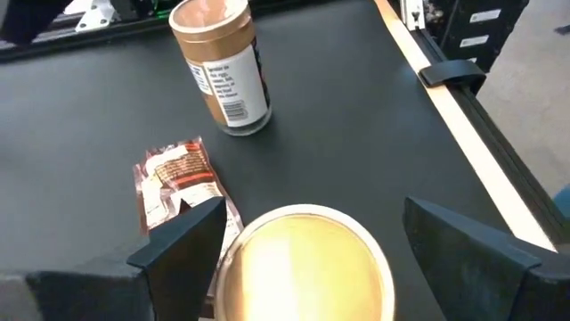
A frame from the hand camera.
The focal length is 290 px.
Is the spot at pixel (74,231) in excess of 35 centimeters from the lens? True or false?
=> False
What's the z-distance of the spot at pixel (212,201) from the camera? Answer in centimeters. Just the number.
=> 9.8
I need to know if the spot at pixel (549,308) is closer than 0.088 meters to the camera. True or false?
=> True
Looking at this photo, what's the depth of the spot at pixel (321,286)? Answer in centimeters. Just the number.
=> 9.7
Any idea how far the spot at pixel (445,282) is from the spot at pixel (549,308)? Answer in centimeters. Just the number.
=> 3.0
